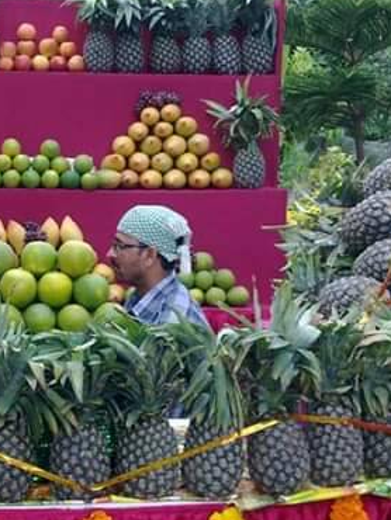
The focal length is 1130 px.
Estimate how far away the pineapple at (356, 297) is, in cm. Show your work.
Edges: (316, 300), (382, 287)
True size ≈ 21.5 cm
Size in the image = sqrt((382 - 316)^2 + (300 - 287)^2) = 67 px
Depth = focal length * true size / size in the image = 1130 * 21.5 / 67 = 362.6 cm
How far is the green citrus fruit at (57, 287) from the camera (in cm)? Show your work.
Edges: (55, 271), (55, 308)
True size ≈ 12.2 cm
Size in the image = 308 - 271 = 37 px
Depth = focal length * true size / size in the image = 1130 * 12.2 / 37 = 372.6 cm
